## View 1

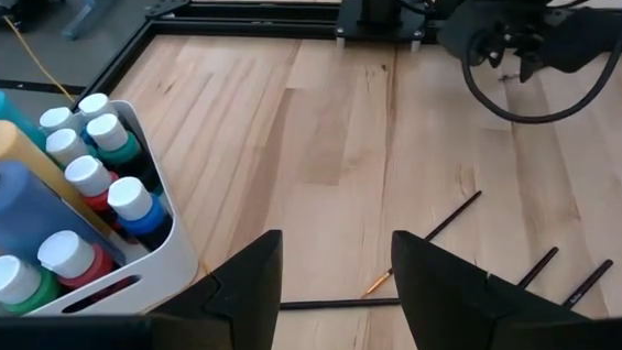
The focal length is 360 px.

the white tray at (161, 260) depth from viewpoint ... 27 centimeters
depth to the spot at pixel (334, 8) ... 57 centimeters
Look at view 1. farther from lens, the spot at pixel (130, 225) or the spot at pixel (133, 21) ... the spot at pixel (133, 21)
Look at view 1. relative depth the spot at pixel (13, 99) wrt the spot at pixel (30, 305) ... 169 centimeters
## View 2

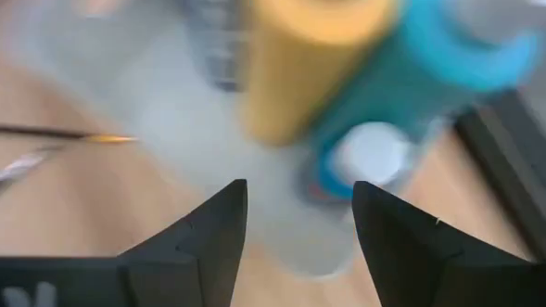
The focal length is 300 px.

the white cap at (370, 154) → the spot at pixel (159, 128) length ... 15 centimeters
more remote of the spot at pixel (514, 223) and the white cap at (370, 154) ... the spot at pixel (514, 223)
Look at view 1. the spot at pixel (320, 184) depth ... 38 centimeters
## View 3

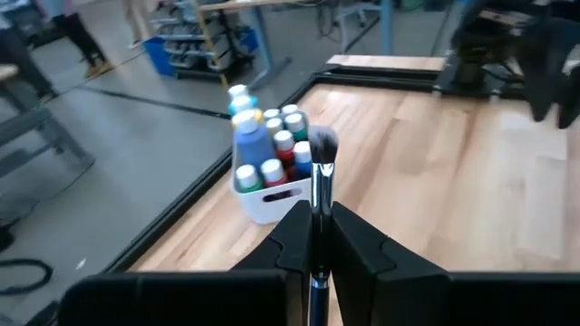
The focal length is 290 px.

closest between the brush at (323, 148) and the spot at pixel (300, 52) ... the brush at (323, 148)
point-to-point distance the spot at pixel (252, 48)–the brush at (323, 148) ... 353 centimeters
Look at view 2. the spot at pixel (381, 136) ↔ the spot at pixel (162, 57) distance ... 18 centimeters
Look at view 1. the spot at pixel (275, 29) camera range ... 55 centimeters
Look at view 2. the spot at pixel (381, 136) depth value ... 13 centimeters
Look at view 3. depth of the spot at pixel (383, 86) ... 71 centimeters
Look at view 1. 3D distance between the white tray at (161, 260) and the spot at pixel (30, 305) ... 9 centimeters
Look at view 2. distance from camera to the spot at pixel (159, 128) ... 22 centimeters
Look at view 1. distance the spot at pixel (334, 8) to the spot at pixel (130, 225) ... 46 centimeters
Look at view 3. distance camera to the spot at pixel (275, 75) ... 305 centimeters
